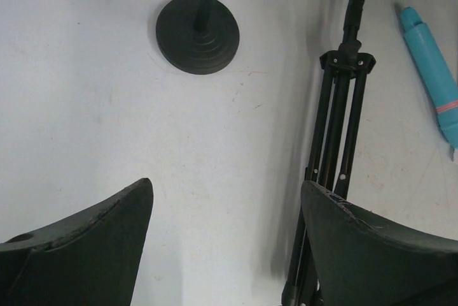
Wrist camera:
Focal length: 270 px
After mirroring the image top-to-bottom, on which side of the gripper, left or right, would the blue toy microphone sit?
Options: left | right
right
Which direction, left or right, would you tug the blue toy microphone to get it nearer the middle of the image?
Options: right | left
left
